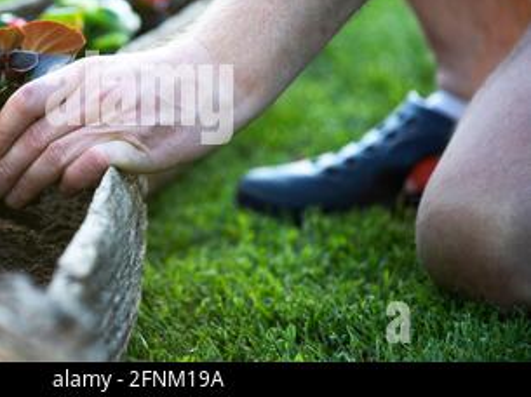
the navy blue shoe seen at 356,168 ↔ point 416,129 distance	0.07 m
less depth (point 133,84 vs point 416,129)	point 133,84
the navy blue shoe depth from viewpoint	1.40 m
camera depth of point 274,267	1.26 m
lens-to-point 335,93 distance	1.74 m
